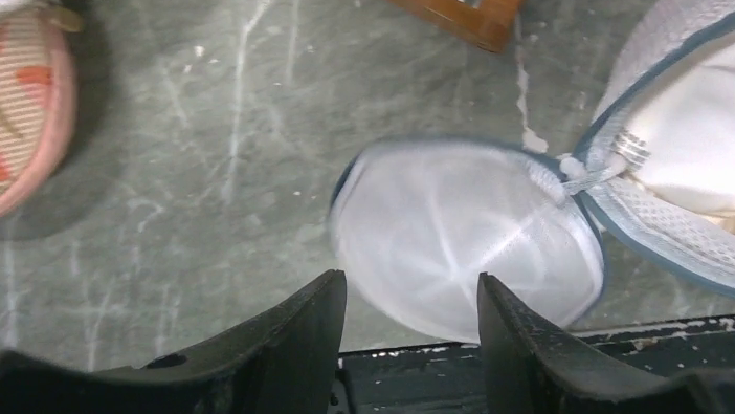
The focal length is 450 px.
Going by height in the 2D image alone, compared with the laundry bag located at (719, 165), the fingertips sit lower.
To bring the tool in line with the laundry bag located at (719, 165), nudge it right.
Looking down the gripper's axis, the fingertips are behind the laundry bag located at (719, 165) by 6.1 cm.
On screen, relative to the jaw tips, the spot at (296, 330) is lower.
